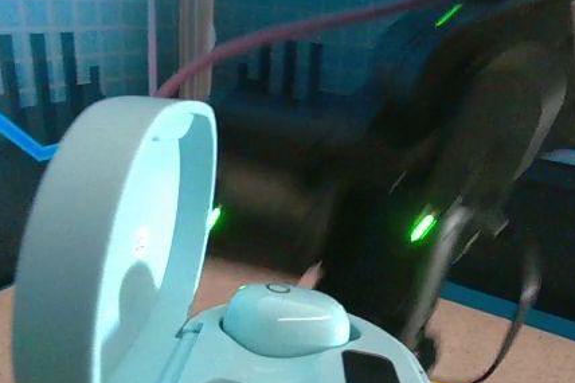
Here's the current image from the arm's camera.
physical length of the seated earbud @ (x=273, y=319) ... 2.0 cm
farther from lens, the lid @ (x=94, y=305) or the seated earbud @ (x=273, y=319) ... the seated earbud
